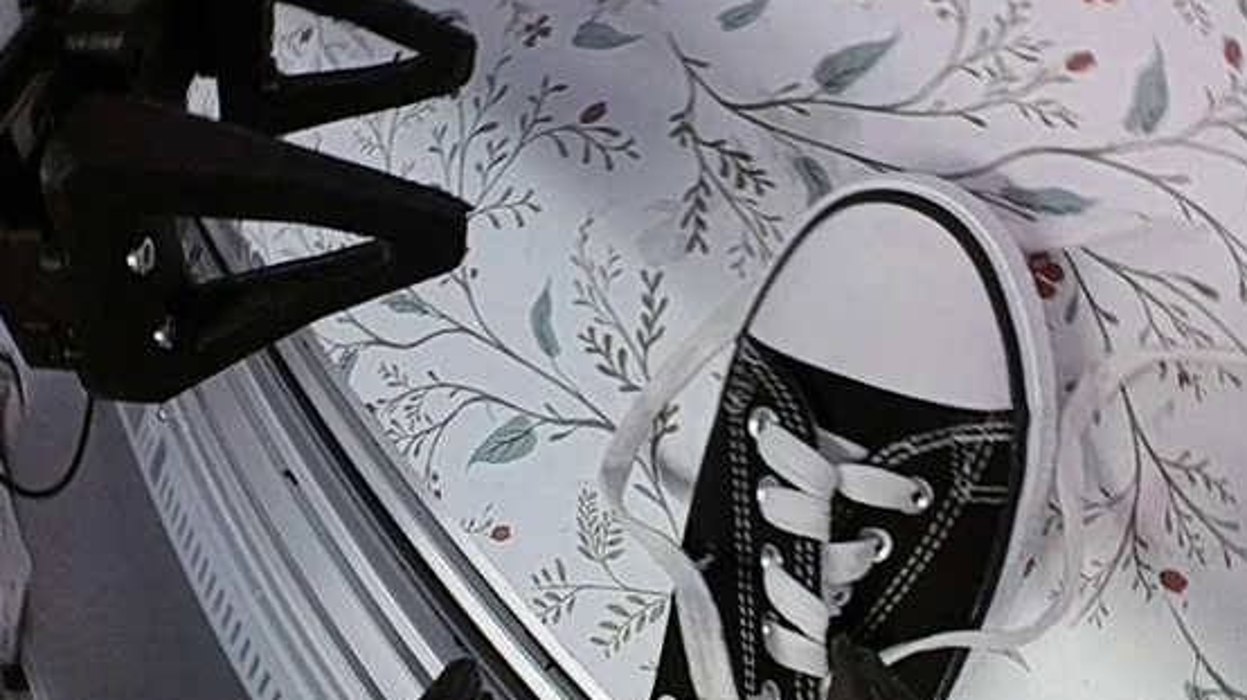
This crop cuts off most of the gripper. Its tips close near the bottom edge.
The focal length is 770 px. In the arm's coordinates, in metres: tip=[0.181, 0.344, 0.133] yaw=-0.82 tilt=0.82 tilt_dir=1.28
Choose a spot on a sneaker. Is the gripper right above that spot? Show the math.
Sneaker: at (869, 491)
Going straight down, the gripper lands at: (833, 597)
Error right in the picture ≈ 0.008 m
Error up in the picture ≈ 0.024 m
Picture right, in the arm's axes = (cos(yaw), sin(yaw)) = (cos(-0.82), sin(-0.82)) = (0.682, -0.731)
Picture up, in the arm's axes = (-sin(yaw), cos(yaw)) = (0.731, 0.682)
Move = error right * picture right + error up * picture up = 0.008 * (0.682, -0.731) + 0.024 * (0.731, 0.682) = (0.023, 0.011) m
Goal = tip + move = (0.181, 0.344) + (0.023, 0.011) = (0.204, 0.355) m
Distance to move = sqrt(0.023^2 + 0.011^2) = 0.025 m
Lined up (within 0.02 m)? 0.025 >= 0.02, so no
